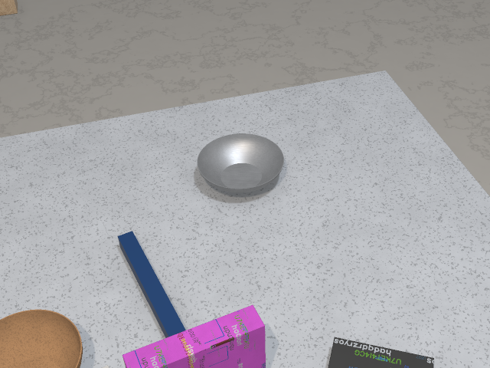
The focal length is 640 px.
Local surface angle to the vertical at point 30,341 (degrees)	46
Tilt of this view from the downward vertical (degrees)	49
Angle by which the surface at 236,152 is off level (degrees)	37
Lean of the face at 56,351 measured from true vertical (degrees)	50
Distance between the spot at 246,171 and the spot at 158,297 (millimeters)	298
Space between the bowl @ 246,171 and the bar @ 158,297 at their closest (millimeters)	141
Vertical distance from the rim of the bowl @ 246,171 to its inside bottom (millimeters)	35
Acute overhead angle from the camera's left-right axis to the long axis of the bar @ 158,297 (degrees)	63
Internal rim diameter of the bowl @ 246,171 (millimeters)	137
